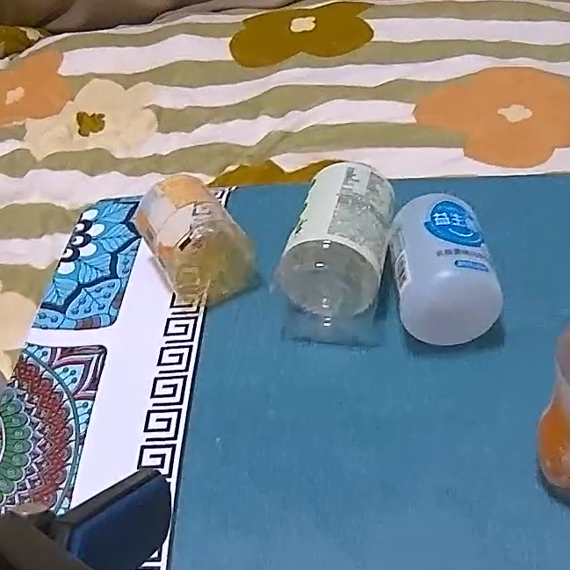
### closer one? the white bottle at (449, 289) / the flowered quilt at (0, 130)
the white bottle

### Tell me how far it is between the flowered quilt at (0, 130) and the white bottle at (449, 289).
~41.0 inches

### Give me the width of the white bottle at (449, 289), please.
~2.2 inches

